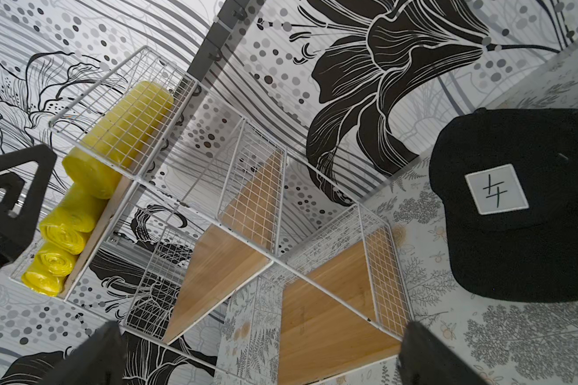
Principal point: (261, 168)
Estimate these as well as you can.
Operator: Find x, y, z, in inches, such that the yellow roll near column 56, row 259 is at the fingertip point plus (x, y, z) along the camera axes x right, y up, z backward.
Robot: -10.2, -2.2, -10.8
